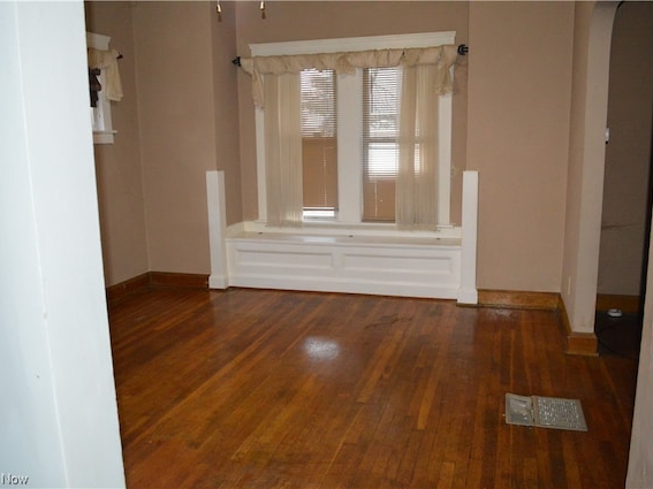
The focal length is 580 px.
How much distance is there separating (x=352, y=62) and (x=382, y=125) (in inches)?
24.1

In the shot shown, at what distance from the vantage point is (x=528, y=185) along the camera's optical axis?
14.9ft

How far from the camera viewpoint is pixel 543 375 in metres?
3.33

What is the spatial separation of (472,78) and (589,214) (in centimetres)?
158

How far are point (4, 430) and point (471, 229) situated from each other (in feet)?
13.1

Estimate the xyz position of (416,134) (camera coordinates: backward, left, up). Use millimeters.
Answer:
(-5069, -789, 971)

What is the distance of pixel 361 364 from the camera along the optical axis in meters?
3.55

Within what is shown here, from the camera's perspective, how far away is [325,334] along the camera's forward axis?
13.5 ft

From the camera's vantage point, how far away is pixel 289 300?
16.5 feet

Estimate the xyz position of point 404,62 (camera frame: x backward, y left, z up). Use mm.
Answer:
(-4997, -678, 1575)

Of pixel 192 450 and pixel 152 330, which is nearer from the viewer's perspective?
pixel 192 450

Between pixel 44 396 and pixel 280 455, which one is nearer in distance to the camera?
pixel 44 396

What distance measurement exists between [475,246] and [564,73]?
1485 mm

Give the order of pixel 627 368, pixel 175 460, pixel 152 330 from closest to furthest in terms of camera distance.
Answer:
pixel 175 460 < pixel 627 368 < pixel 152 330

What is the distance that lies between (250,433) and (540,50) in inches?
137

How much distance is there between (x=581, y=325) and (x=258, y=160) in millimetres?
3322

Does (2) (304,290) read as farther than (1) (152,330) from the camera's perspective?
Yes

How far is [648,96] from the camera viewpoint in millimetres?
4253

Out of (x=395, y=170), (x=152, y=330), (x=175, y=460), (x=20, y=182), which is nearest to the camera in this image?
(x=20, y=182)

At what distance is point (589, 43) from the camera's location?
3373 millimetres

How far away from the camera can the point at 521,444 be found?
257cm

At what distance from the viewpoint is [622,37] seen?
4.25 meters

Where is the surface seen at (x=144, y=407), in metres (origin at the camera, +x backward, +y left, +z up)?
(-3.01, 0.94, -0.85)
